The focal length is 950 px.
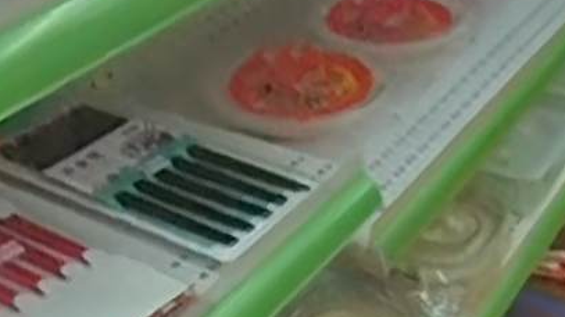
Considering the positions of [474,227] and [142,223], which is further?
[474,227]

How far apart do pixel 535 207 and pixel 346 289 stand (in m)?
0.431

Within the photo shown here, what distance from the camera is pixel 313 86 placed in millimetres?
1038

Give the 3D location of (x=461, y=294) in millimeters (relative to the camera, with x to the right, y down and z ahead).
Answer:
(213, 161, 1124)

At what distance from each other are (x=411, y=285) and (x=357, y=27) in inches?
13.43

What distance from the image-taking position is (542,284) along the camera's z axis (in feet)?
5.848

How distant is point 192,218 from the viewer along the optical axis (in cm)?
68.8

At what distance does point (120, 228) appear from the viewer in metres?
0.684

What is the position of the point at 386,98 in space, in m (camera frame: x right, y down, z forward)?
(0.110, -0.064, 1.006)

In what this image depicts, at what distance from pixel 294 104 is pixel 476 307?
35.9 cm

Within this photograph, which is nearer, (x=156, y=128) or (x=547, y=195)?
(x=156, y=128)

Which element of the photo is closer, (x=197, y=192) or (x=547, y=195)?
(x=197, y=192)

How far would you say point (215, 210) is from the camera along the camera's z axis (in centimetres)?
69.3

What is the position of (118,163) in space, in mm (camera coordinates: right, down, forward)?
(-130, 4, 751)

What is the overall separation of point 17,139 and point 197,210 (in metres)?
0.211

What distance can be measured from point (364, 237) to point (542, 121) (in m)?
0.789

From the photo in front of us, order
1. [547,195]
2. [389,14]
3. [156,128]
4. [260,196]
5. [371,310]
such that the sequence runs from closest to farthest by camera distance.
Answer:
[260,196]
[156,128]
[371,310]
[389,14]
[547,195]

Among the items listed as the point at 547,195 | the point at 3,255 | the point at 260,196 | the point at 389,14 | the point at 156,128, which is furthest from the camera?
the point at 547,195

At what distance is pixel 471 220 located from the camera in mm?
1234

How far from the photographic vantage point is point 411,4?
1227 mm

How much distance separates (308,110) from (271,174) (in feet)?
0.903

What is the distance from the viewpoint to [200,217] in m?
0.689

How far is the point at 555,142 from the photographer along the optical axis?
4.863 feet
